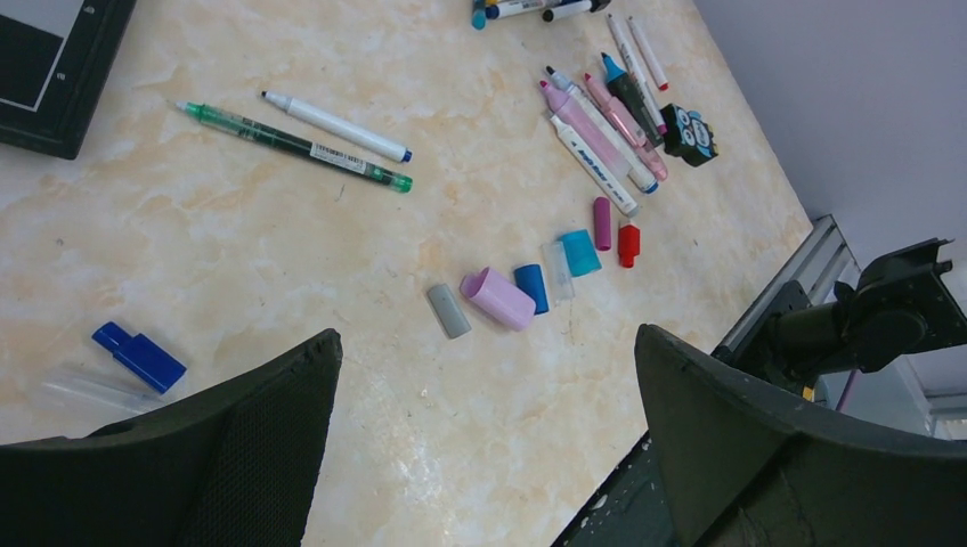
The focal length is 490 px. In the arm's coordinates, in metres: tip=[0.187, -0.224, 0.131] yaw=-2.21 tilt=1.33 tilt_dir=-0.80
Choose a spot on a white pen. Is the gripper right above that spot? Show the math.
White pen: at (297, 107)
Where the gripper would land: (355, 394)
Offset right in the image ≈ -0.053 m
Offset up in the image ≈ 0.146 m
Image right, in the arm's axes = (cos(yaw), sin(yaw)) = (cos(-2.21), sin(-2.21)) = (-0.597, -0.803)
Image up, in the arm's axes = (-sin(yaw), cos(yaw)) = (0.803, -0.597)
Move = offset right · image right + offset up · image up = -0.053 · (-0.597, -0.803) + 0.146 · (0.803, -0.597) = (0.149, -0.045) m
New position = tip + move = (0.187, -0.224) + (0.149, -0.045) = (0.336, -0.269) m
Length of the move = √(0.149² + (-0.045)²) = 0.156 m
Lined up (within 0.02 m)? 0.156 ≥ 0.02, so no
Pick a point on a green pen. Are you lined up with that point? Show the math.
Green pen: at (212, 116)
Where the gripper would land: (355, 394)
Offset right in the image ≈ -0.089 m
Offset up in the image ≈ 0.123 m
Image right, in the arm's axes = (cos(yaw), sin(yaw)) = (cos(-2.21), sin(-2.21)) = (-0.597, -0.803)
Image up, in the arm's axes = (-sin(yaw), cos(yaw)) = (0.803, -0.597)
Move = offset right · image right + offset up · image up = -0.089 · (-0.597, -0.803) + 0.123 · (0.803, -0.597) = (0.152, -0.002) m
New position = tip + move = (0.187, -0.224) + (0.152, -0.002) = (0.339, -0.226) m
Length of the move = √(0.152² + (-0.002)²) = 0.152 m
Lined up (within 0.02 m)? 0.152 ≥ 0.02, so no
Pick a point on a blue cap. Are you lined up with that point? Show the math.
Blue cap: at (578, 247)
Where the gripper would land: (355, 394)
Offset right in the image ≈ 0.144 m
Offset up in the image ≈ 0.115 m
Image right, in the arm's axes = (cos(yaw), sin(yaw)) = (cos(-2.21), sin(-2.21)) = (-0.597, -0.803)
Image up, in the arm's axes = (-sin(yaw), cos(yaw)) = (0.803, -0.597)
Move = offset right · image right + offset up · image up = 0.144 · (-0.597, -0.803) + 0.115 · (0.803, -0.597) = (0.006, -0.184) m
New position = tip + move = (0.187, -0.224) + (0.006, -0.184) = (0.193, -0.408) m
Length of the move = √(0.006² + (-0.184)²) = 0.184 m
Lined up (within 0.02 m)? 0.184 ≥ 0.02, so no
